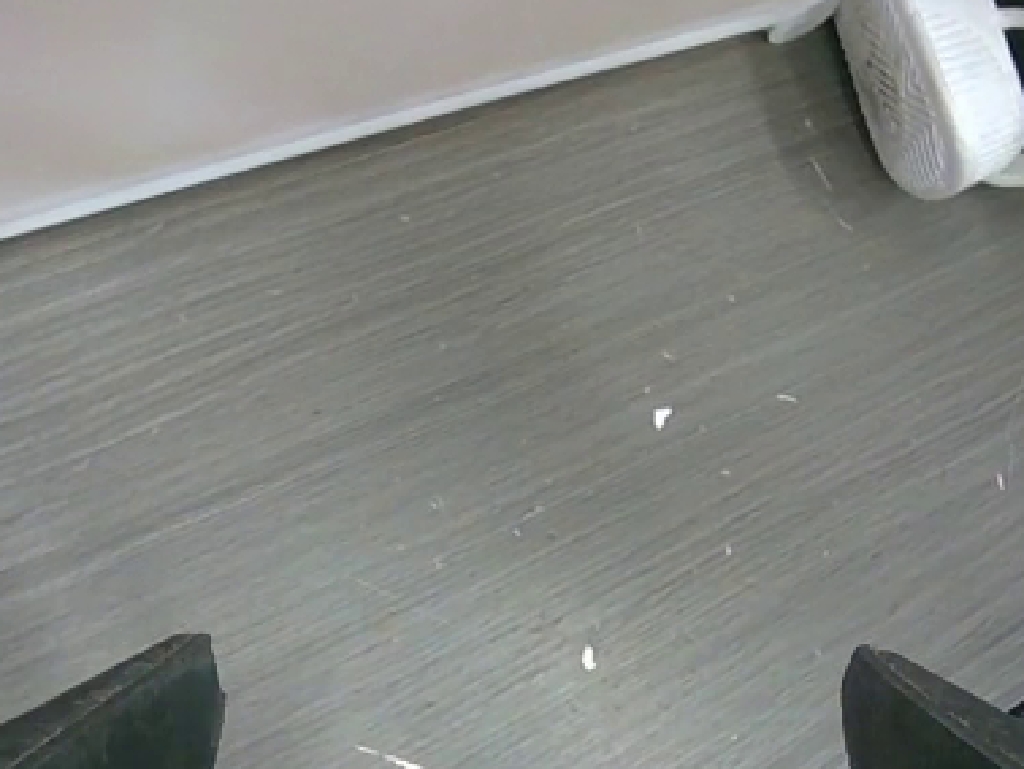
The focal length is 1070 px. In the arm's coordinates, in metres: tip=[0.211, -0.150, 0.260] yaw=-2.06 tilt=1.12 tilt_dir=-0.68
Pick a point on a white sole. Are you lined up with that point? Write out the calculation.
White sole: pixel (914, 20)
Where the gripper would land if lowered straight down: (284, 711)
Error right in the image ≈ 0.225 m
Error up in the image ≈ 0.280 m
Image right, in the arm's axes = (cos(yaw), sin(yaw)) = (cos(-2.06), sin(-2.06)) = (-0.470, -0.883)
Image up, in the arm's axes = (-sin(yaw), cos(yaw)) = (0.883, -0.470)
Move = error right × image right + error up × image up = 0.225 × (-0.470, -0.883) + 0.280 × (0.883, -0.470) = (0.141, -0.330) m
New position = tip + move = (0.211, -0.150) + (0.141, -0.330) = (0.352, -0.480) m
Distance to move = √(0.141² + (-0.330)²) = 0.359 m
Lined up (within 0.02 m)? 0.359 ≥ 0.02, so no
